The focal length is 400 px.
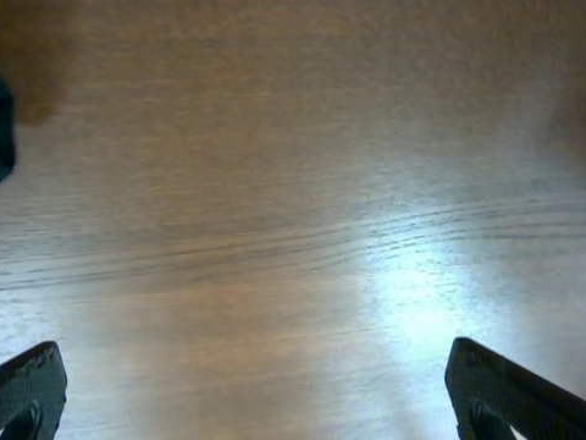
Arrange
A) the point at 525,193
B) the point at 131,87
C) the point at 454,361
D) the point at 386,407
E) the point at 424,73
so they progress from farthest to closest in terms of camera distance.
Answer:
1. the point at 386,407
2. the point at 525,193
3. the point at 424,73
4. the point at 131,87
5. the point at 454,361

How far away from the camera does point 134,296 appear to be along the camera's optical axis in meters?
0.253

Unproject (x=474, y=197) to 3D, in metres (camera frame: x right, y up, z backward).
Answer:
(0.119, 0.015, -0.271)

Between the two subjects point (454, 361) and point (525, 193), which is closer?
point (454, 361)

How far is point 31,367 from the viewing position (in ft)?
0.253

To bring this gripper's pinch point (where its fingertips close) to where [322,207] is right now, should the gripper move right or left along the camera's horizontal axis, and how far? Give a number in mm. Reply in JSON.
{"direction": "right", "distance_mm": 27}

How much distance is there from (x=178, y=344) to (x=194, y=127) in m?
0.156

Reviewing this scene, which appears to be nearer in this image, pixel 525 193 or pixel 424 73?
pixel 424 73

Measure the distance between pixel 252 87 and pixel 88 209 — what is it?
4.60 inches

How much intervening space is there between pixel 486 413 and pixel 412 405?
0.311m

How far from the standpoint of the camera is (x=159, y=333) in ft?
0.888

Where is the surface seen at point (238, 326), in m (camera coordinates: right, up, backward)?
(-0.039, -0.077, -0.282)

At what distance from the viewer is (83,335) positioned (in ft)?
0.849

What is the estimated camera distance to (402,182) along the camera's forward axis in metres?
0.255

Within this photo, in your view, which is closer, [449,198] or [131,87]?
[131,87]

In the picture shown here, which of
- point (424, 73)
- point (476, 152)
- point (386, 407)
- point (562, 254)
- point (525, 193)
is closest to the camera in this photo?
point (424, 73)

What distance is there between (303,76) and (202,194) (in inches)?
3.44

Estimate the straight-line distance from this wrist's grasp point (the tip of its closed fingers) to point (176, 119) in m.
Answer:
0.154

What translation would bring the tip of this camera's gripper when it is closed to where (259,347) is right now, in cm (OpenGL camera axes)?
(-1.6, -6.1, -20.0)

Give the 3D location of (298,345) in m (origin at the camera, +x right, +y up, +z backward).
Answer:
(0.003, -0.095, -0.301)

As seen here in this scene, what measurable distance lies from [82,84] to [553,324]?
391 millimetres

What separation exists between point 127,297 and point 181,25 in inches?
6.63

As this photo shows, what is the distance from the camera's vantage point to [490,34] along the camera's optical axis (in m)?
0.224

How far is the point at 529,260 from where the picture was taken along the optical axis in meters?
0.308

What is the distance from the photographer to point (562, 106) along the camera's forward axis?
0.253 metres

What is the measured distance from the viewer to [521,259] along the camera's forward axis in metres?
0.306

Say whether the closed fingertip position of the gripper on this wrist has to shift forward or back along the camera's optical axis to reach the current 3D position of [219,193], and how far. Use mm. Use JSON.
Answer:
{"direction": "forward", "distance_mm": 138}
